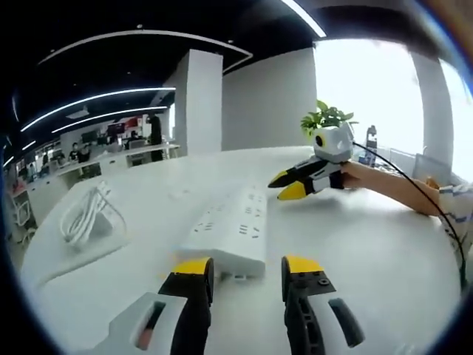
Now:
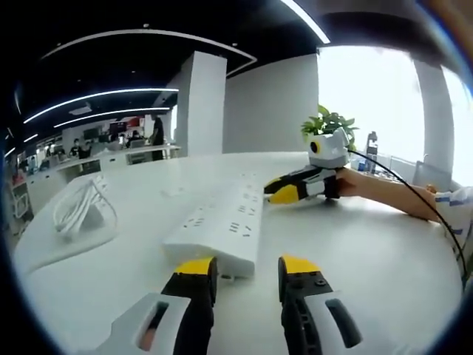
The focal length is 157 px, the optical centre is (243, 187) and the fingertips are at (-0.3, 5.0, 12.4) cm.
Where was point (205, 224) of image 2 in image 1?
[215, 228]
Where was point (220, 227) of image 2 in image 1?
[230, 230]
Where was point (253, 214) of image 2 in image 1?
[260, 215]
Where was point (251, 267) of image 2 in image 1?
[262, 267]
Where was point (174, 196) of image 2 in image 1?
[179, 198]
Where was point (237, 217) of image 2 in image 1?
[245, 219]
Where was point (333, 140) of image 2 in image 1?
[338, 133]
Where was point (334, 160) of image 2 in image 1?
[339, 154]
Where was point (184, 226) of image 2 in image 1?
[195, 230]
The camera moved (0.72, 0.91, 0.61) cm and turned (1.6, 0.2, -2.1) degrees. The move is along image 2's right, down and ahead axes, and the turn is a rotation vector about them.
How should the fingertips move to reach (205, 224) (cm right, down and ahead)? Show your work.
Same point in image 1: (215, 228)
Lens distortion: small
With the camera's turn undone = (215, 228) rotated by (-1.6, -0.2, 2.1) degrees = (213, 232)
Disparity in x = 213 − 205 = 8 px, too small to triangulate
Depth ≈ 15.6 cm
Right of the camera ≈ -4.0 cm
Down from the camera ≈ 3.9 cm
Offset = (right, down, depth) − fingertips = (-4.0, 3.9, 15.6) − (-0.3, 5.0, 12.4) = (-3.7, -1.1, 3.2) cm
Is that point where the fingertips would close? no
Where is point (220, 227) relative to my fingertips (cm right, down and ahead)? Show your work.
Same point in image 1: (230, 230)
Lens distortion: small
With the camera's turn undone = (230, 230) rotated by (-1.6, -0.2, 2.1) degrees = (228, 234)
Disparity in x = 228 − 220 = 8 px, too small to triangulate
Depth ≈ 15.2 cm
Right of the camera = (x − centre x) × depth / focal length = (220 − 243) × 15.2 / 157 = -2.2 cm
Down from the camera = (y − centre y) × depth / focal length = (227 − 187) × 15.2 / 157 = 3.9 cm
Offset = (right, down, depth) − fingertips = (-2.2, 3.9, 15.2) − (-0.3, 5.0, 12.4) = (-1.9, -1.1, 2.8) cm
Is that point where the fingertips would close? no
